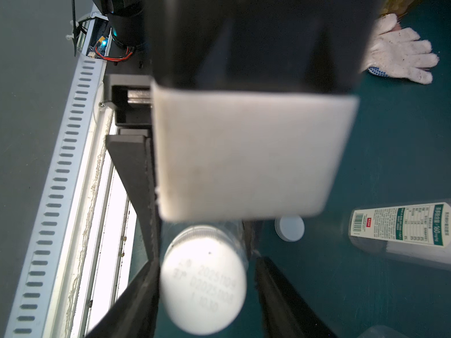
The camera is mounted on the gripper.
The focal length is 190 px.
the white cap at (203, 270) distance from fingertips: 1.5 centimeters.
